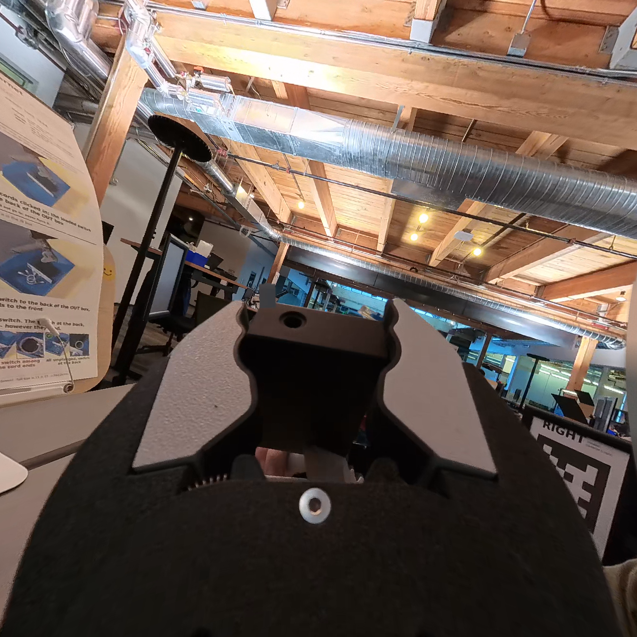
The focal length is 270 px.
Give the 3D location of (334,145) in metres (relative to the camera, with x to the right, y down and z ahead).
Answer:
(0.143, -1.571, 2.427)

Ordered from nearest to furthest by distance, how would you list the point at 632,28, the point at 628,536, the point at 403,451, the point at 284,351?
the point at 403,451, the point at 284,351, the point at 628,536, the point at 632,28

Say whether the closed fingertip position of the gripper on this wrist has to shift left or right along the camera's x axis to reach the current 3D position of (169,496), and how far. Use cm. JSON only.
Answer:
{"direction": "left", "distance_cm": 2.9}

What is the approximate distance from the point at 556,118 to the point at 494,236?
2805 millimetres

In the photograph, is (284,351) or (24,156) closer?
(284,351)

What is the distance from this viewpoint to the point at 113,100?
2353 mm

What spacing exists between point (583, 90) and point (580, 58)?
0.229 meters

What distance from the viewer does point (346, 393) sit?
4.34 inches

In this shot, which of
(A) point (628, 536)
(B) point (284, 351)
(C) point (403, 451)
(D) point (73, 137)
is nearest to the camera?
(C) point (403, 451)

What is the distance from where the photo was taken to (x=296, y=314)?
110 millimetres

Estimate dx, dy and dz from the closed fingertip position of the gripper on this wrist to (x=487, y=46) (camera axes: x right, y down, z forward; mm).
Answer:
(1180, -1886, 1716)

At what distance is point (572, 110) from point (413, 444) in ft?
8.894

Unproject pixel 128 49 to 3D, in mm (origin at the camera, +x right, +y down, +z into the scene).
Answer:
(-1525, -2155, 2142)

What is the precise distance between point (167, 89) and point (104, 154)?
32.84 inches

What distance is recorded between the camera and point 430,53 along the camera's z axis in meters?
1.890

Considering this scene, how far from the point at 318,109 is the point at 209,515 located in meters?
4.096

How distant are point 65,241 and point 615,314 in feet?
24.156

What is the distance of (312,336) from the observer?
101 millimetres

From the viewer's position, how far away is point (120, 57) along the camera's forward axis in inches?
91.66

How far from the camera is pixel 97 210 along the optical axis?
0.421 meters

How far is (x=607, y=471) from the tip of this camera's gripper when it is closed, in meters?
0.838

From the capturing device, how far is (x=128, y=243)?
7.974 feet

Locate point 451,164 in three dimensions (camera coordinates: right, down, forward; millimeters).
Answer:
(1113, -1293, 2238)

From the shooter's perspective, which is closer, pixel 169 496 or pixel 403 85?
pixel 169 496

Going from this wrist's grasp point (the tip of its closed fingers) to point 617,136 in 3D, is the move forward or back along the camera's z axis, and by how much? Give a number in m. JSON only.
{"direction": "forward", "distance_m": 1.644}

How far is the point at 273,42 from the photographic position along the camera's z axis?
2.109 meters
